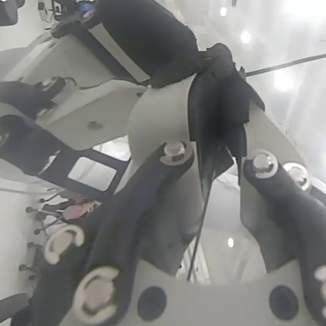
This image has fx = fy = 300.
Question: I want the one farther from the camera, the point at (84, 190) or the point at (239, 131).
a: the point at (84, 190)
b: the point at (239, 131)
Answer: a

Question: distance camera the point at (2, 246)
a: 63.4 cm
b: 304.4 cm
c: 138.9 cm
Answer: b

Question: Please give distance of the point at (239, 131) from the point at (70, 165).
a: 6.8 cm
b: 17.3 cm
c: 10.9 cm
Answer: b

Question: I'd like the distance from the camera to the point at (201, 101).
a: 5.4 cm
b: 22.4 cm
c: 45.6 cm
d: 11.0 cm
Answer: d

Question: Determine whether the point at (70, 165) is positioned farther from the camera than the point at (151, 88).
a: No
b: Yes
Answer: b

